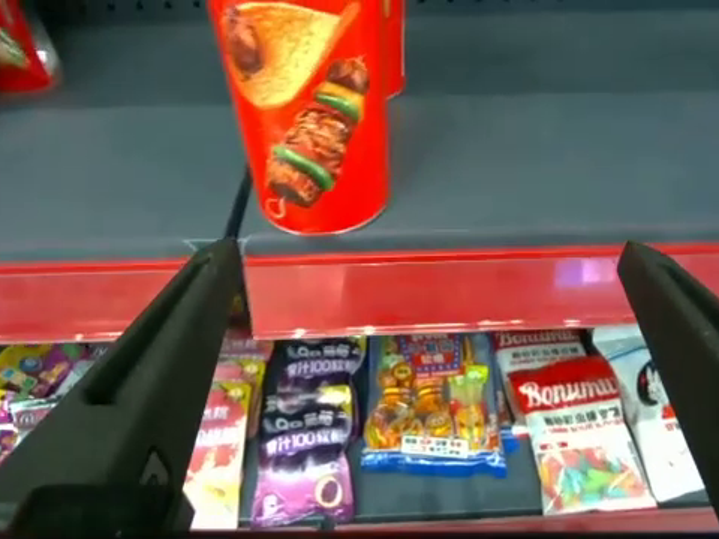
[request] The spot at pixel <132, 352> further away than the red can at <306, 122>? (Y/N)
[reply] N
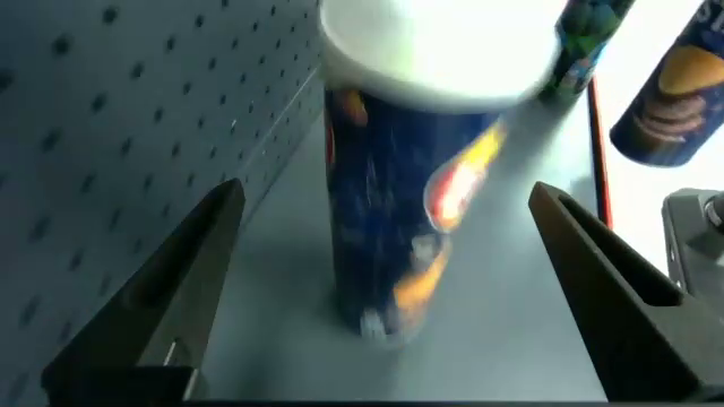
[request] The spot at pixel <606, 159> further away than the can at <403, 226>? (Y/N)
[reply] Y
